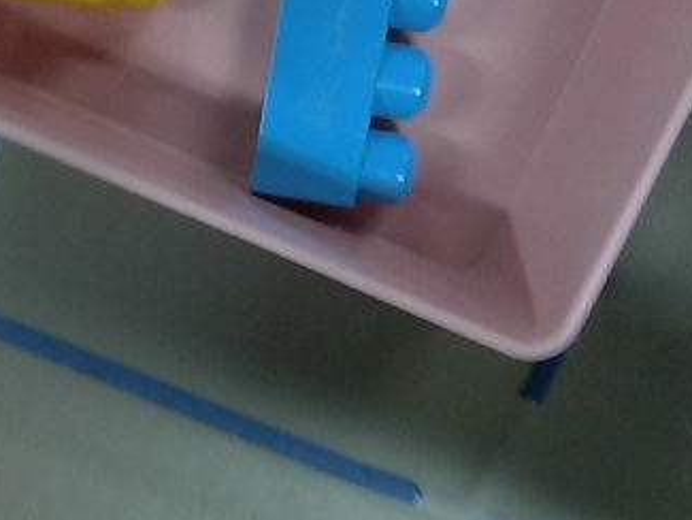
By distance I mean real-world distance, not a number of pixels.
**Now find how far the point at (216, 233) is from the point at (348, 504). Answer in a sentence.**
The point at (216, 233) lies at a distance from the point at (348, 504) of about 12.8 cm.

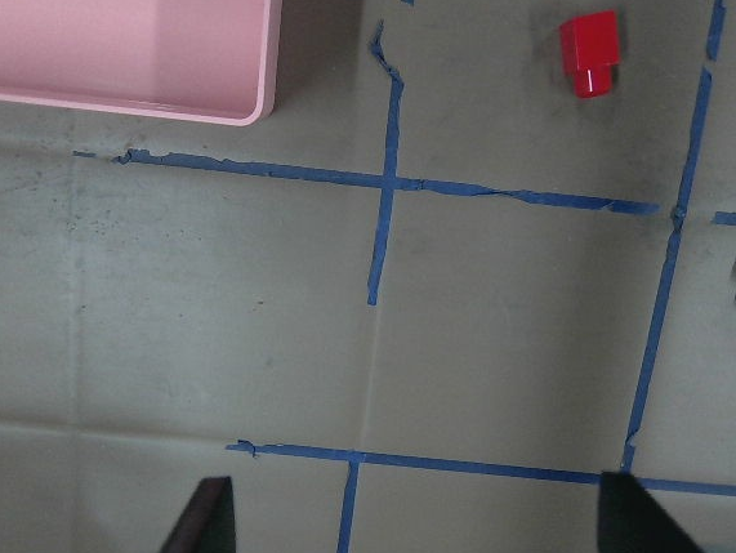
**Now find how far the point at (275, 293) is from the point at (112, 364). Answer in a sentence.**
The point at (275, 293) lies at a distance from the point at (112, 364) of about 15.3 cm.

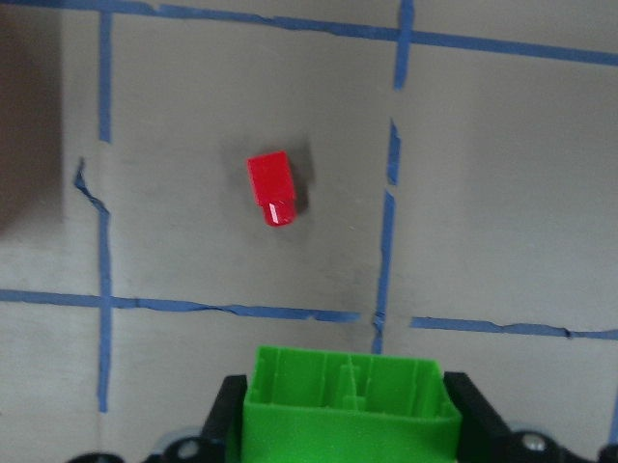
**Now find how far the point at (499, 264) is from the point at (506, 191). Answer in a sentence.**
The point at (499, 264) lies at a distance from the point at (506, 191) of about 6.5 cm.

